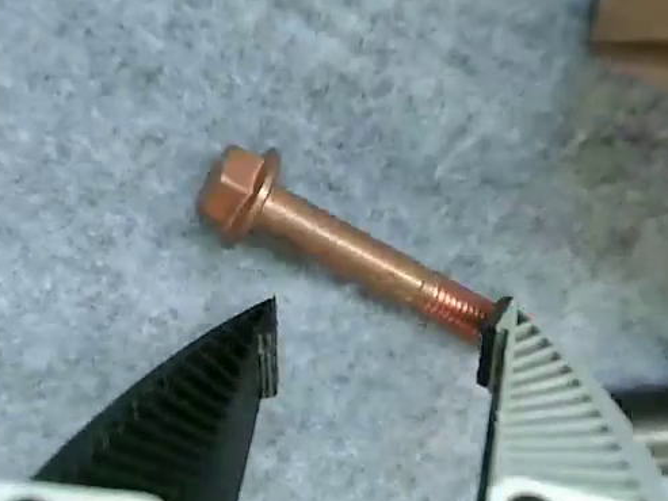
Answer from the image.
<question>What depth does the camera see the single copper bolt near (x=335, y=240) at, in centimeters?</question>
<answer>11.5 centimeters.</answer>
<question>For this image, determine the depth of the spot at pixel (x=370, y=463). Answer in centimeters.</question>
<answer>13.9 centimeters.</answer>
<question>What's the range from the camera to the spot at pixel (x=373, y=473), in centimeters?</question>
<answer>14.0 centimeters.</answer>
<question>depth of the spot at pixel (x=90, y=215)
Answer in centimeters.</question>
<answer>11.3 centimeters.</answer>
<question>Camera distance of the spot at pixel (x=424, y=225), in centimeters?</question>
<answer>11.8 centimeters.</answer>
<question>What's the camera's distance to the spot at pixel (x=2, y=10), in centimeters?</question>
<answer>9.8 centimeters.</answer>
